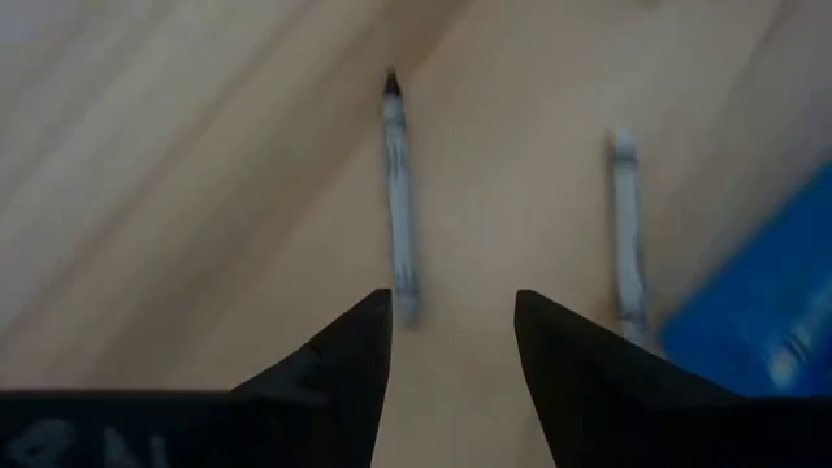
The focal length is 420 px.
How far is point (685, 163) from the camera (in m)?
0.171
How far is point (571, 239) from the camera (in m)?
0.162
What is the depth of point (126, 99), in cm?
15.0
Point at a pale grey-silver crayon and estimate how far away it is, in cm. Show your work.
Pixel: (397, 150)
Edges: (391, 70), (409, 326)
Apparent size = sqrt((409 - 391)**2 + (326 - 70)**2) = 257 px
True size ~ 9.7 cm
Depth = focal length * true size / apparent size = 420 * 9.7 / 257 = 15.9 cm
